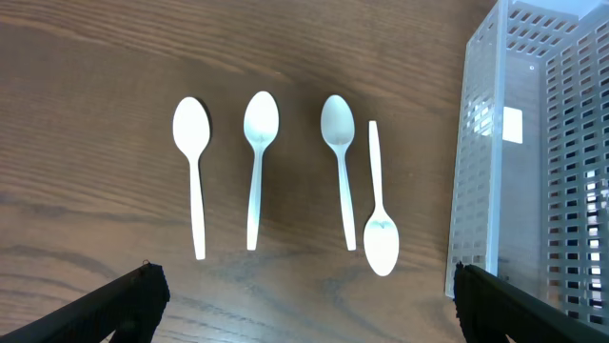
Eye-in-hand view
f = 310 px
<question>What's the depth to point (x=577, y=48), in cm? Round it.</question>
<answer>35 cm</answer>
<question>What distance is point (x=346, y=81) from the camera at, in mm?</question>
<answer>369 mm</answer>
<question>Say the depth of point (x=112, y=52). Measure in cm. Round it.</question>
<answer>35 cm</answer>
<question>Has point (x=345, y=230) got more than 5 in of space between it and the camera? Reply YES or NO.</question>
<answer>YES</answer>
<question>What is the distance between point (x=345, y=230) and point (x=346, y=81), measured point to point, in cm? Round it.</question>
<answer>17 cm</answer>
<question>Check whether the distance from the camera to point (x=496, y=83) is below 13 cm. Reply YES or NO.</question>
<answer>NO</answer>
